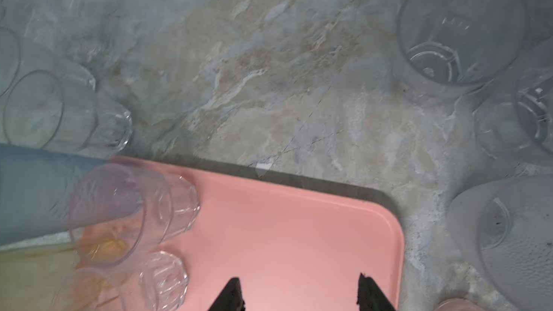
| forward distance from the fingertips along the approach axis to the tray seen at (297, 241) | 14cm |
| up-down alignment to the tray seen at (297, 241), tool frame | 12cm down |
